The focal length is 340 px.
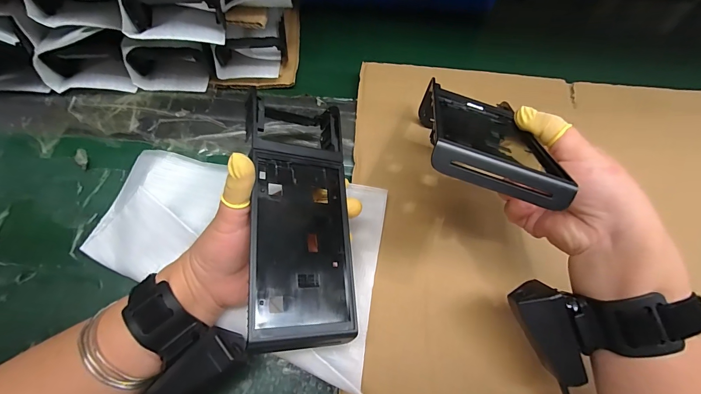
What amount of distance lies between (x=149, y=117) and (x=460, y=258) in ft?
1.219

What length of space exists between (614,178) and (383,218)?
18.2cm

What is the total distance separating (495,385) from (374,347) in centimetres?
10.9

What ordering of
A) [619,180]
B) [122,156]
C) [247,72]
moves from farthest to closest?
1. [247,72]
2. [122,156]
3. [619,180]

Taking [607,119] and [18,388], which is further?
[607,119]

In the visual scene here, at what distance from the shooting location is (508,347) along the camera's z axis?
11.82 inches

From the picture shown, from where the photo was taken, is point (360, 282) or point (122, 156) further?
point (122, 156)

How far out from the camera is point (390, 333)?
0.295 meters

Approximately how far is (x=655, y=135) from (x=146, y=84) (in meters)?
0.754

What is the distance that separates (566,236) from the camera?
0.789 ft

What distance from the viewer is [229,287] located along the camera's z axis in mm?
264

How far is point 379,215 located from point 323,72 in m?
0.238

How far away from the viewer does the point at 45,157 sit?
366 mm

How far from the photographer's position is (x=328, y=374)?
0.824 feet

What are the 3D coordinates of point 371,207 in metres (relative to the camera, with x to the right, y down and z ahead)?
(0.021, 0.011, 0.331)

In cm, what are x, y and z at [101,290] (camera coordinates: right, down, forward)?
(-22.8, 8.6, 30.8)

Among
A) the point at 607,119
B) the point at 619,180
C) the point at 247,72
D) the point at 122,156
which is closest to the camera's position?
the point at 619,180

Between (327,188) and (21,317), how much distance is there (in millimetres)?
300

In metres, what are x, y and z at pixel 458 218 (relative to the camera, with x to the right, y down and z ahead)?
(0.110, 0.022, 0.343)

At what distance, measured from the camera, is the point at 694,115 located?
0.510 metres

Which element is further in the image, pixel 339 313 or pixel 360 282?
pixel 360 282

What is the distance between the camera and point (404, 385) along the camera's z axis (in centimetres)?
27.9

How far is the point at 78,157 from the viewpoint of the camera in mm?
337
